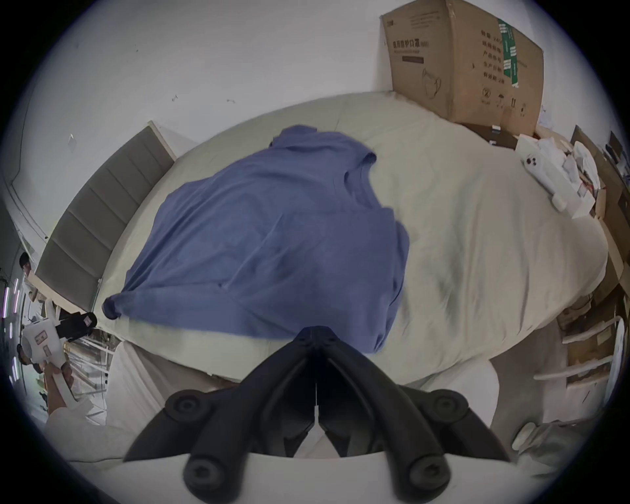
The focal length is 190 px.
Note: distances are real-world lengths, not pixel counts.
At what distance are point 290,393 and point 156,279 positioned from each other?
1.335 ft

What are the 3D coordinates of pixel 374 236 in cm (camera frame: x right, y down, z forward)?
(7.6, -2.1, 22.8)

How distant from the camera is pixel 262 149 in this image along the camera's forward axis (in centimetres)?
50.0

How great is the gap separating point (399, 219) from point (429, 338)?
0.16 metres

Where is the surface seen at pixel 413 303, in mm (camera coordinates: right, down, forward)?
(106, 55, 178)

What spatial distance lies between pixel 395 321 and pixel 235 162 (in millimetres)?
552

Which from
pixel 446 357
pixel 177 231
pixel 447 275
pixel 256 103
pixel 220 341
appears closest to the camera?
pixel 446 357

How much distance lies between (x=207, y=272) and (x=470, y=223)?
415mm

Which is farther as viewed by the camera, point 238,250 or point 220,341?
point 238,250

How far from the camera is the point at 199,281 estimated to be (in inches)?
10.47

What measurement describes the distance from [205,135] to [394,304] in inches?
54.12

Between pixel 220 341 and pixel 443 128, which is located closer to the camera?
pixel 220 341

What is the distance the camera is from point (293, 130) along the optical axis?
465 millimetres

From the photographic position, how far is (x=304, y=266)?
0.23 meters

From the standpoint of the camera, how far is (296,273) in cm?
22.5

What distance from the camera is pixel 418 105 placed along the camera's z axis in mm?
526

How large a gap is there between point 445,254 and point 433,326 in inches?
3.65

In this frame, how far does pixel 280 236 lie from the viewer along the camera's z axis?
0.27 meters

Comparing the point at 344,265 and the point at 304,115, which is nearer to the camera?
the point at 344,265

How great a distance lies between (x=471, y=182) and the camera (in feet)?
0.81

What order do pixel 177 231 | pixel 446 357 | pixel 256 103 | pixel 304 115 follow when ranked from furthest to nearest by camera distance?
1. pixel 256 103
2. pixel 304 115
3. pixel 177 231
4. pixel 446 357

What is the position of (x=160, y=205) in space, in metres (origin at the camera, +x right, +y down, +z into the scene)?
(-0.542, -0.165, 0.497)

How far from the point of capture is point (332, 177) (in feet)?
1.04
